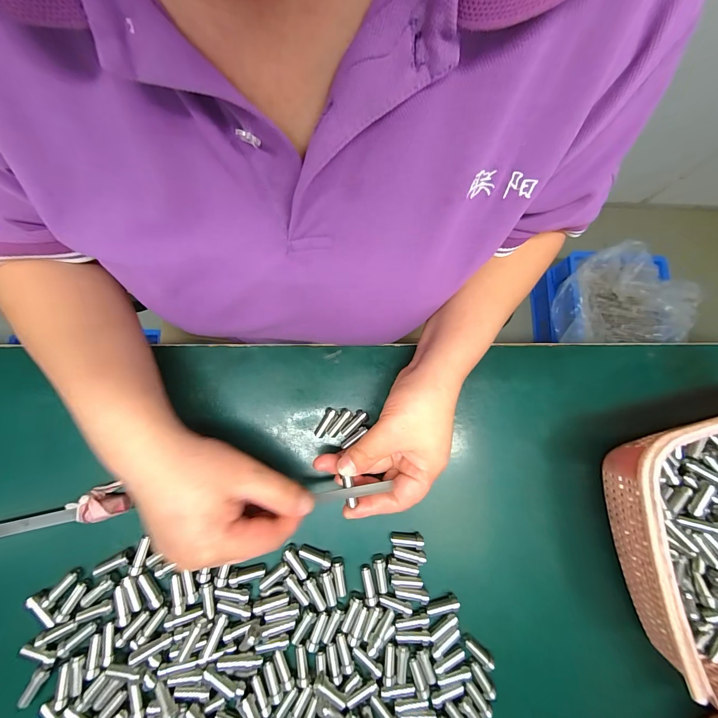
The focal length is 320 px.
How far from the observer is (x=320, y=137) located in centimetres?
15.1

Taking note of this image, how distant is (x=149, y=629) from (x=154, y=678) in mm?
32

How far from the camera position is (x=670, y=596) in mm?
211

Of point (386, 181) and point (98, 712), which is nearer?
point (386, 181)

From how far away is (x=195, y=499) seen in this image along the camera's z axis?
0.615 ft

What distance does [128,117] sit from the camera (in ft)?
0.492

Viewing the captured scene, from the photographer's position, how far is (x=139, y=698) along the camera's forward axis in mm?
234

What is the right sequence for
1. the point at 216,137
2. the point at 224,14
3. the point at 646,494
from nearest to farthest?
1. the point at 224,14
2. the point at 216,137
3. the point at 646,494

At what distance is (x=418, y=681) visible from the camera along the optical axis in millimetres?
249

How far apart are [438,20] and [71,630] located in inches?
16.86

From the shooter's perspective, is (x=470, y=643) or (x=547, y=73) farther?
(x=470, y=643)

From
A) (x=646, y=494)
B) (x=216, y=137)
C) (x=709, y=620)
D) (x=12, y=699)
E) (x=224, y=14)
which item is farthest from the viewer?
(x=12, y=699)

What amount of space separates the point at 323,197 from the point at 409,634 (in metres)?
0.325

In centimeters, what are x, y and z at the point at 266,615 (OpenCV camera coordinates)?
(-7.2, 19.9, 24.8)

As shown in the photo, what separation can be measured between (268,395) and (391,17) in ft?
0.805

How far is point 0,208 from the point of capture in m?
0.193

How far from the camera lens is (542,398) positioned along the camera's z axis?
0.303 meters

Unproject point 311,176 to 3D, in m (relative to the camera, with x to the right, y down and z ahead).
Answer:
(-0.024, -0.093, 0.162)

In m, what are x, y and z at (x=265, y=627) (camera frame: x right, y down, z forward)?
(-0.072, 0.206, 0.245)

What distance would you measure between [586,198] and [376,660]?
1.214 feet

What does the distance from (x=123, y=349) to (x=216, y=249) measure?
0.345ft

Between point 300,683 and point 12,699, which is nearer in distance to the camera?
point 300,683

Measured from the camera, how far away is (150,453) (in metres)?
0.193
